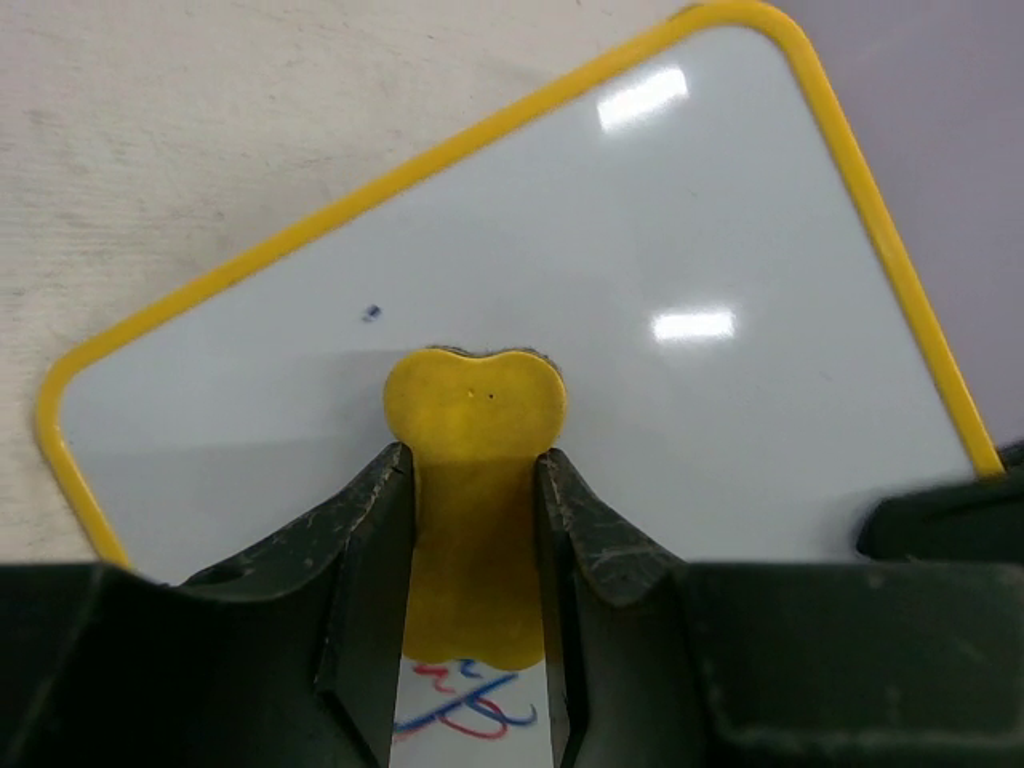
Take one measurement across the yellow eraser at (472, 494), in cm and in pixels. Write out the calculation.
Physical size ~ 6.6 cm
Edges: (469, 656), (476, 356)
Apparent size = sqrt((476 - 469)**2 + (656 - 356)**2) = 300 px
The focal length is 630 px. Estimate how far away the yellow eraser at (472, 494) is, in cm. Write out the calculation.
Distance = focal length * physical size / apparent size = 630 * 6.6 / 300 = 13.9 cm
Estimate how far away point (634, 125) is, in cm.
14.3
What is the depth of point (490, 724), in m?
0.16
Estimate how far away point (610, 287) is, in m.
0.15
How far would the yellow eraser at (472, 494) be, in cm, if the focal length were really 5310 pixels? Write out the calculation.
Distance = focal length * physical size / apparent size = 5310 * 6.6 / 300 = 116.8 cm
